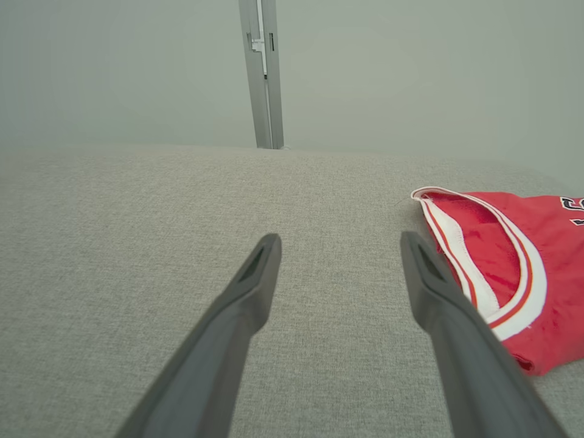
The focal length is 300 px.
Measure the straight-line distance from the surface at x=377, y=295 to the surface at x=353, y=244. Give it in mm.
Looks like 57 mm.
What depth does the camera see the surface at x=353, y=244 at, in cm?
I'd estimate 26.6 cm.
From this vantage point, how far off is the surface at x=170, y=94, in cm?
The surface at x=170, y=94 sits about 77.2 cm away.
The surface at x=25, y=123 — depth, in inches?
It's roughly 34.8 in from the lens.
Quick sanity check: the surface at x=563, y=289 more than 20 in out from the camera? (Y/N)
N.
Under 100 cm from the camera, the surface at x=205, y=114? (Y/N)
Y.
